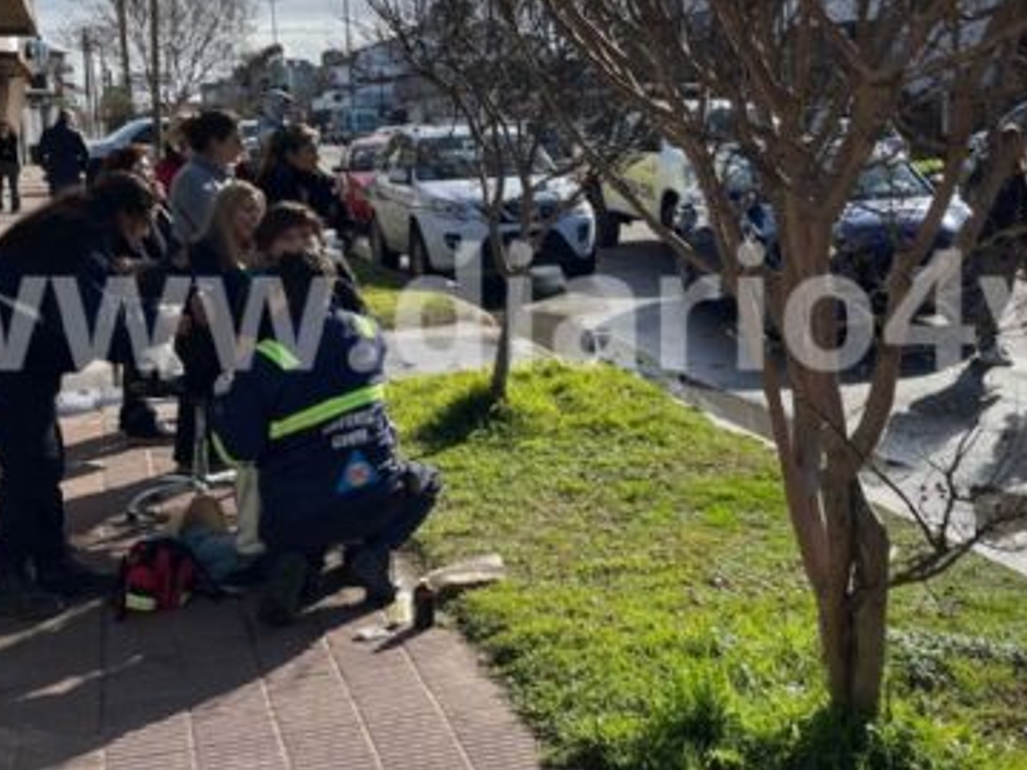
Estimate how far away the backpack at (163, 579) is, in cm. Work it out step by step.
Endpoints: (118, 574), (201, 574)
Actual size ~ 28.4 cm
Size in the image = 201 - 118 = 83 px
Focal length ~ 1570 px
Depth = focal length * actual size / size in the image = 1570 * 28.4 / 83 = 537.2 cm
